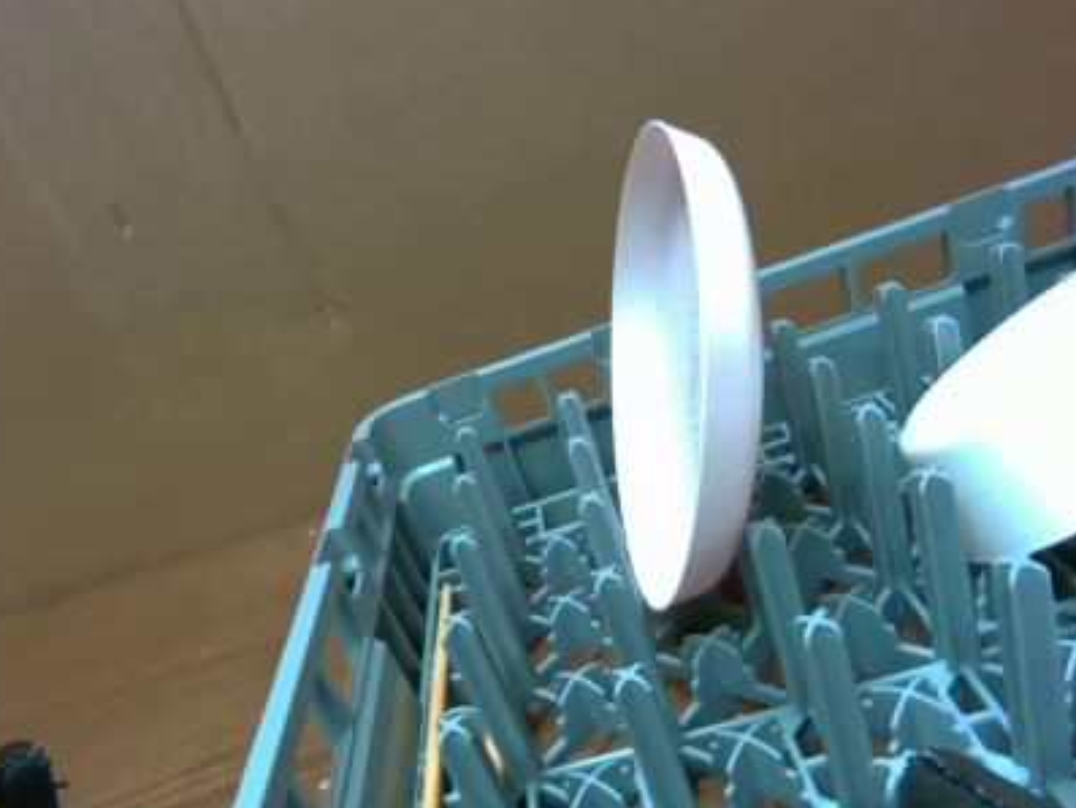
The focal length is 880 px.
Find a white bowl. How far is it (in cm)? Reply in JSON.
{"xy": [665, 294], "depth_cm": 38.8}
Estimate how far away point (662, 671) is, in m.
0.361
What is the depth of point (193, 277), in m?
0.587
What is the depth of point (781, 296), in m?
0.474
